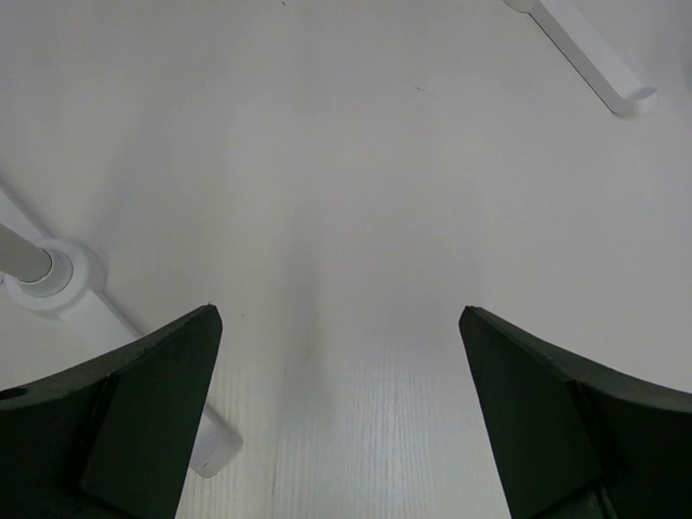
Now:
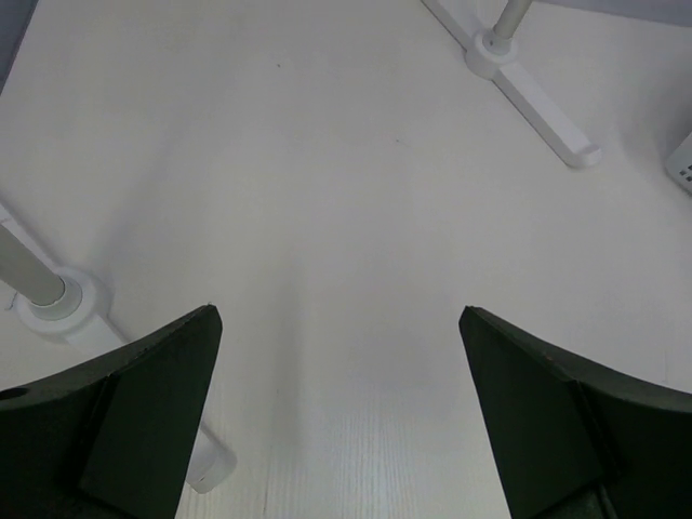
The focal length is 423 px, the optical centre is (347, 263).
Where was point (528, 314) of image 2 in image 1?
[562, 284]
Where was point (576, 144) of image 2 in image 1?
[626, 88]
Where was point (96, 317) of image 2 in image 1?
[89, 292]
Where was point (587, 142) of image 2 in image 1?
[639, 84]
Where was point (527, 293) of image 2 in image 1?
[561, 261]
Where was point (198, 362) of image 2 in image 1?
on the gripper
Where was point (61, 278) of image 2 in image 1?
[46, 252]
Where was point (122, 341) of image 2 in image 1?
[119, 320]
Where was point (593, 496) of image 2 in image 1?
on the gripper
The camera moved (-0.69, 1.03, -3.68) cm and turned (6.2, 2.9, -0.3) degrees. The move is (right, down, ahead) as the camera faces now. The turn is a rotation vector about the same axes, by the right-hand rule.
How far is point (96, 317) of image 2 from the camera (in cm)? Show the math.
Match in image 1: (89, 292)
Lens distortion: small
Corrected for the turn = (89, 292) rotated by (-6.2, -2.9, 0.3) degrees = (55, 339)
Disparity in x = 55 − 96 = -41 px
Pixels from centre = 55 − 347 = -292 px
Depth = (focal length × move right − pixels from centre × move ahead) / disparity = (423 × (-0.69) − (-292) × (-3.68)) / (-41) = (-291.87 − 1074.56) / (-41) = -1366.43 / (-41) = 33.3 cm
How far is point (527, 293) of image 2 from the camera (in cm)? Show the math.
Match in image 1: (561, 261)
Lens distortion: small
Corrected for the turn = (561, 261) rotated by (-6.2, -2.9, 0.3) degrees = (536, 307)
Disparity in y = 307 − 293 = 14 px
Pixels from centre = 307 − 263 = 44 px
Depth = (focal length × move down − pixels from centre × move ahead) / disparity = (423 × 1.03 − 44 × (-3.68)) / 14 = (435.69 − (-161.92)) / 14 = 597.61 / 14 = 42.7 cm
